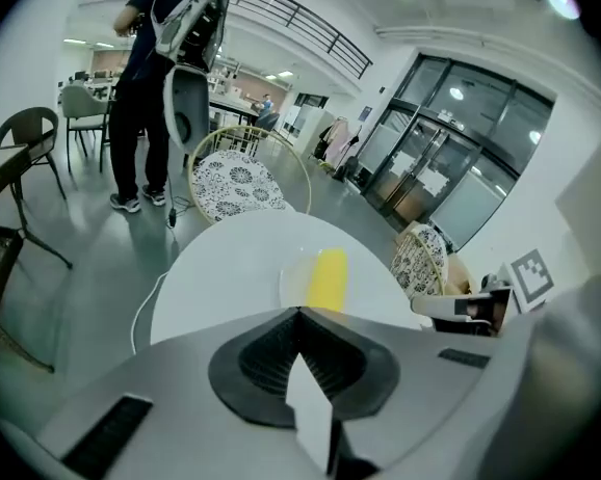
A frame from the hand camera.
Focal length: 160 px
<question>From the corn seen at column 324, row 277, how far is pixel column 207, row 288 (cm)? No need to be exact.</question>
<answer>~16 cm</answer>
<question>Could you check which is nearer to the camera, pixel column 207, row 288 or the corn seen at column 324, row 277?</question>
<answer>pixel column 207, row 288</answer>
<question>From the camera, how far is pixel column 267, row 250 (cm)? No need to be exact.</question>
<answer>~27 cm</answer>
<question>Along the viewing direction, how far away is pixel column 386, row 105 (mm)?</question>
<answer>~3090 mm</answer>
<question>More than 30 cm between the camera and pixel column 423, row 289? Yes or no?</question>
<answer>yes</answer>
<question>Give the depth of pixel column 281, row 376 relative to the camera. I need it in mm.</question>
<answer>~88 mm</answer>
